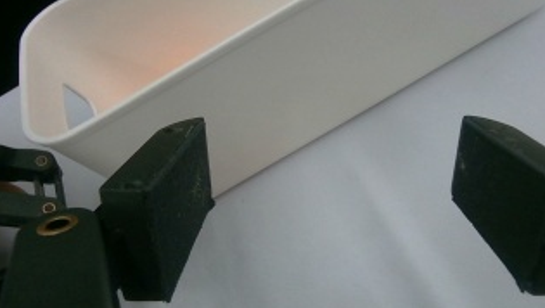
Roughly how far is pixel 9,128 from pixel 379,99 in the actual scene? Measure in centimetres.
30.1

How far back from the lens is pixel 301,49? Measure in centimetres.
16.0

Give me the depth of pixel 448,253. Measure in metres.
0.167

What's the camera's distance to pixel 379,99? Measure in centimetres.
21.2

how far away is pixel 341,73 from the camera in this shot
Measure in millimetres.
182

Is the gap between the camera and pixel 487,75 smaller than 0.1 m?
no

